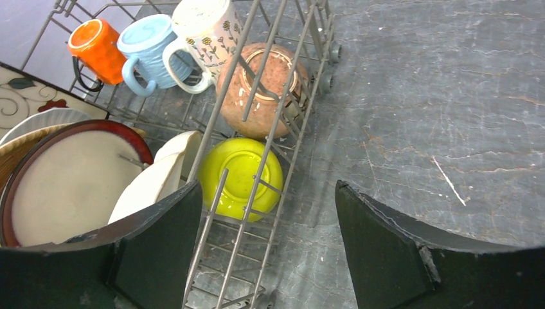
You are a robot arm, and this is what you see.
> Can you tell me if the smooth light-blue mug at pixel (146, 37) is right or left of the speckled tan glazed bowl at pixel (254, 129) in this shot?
left
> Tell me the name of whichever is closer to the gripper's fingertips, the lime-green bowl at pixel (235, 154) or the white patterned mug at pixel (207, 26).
the lime-green bowl
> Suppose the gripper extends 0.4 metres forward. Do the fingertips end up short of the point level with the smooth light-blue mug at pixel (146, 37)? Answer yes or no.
no
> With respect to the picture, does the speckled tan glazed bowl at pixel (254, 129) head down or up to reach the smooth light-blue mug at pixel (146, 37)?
up
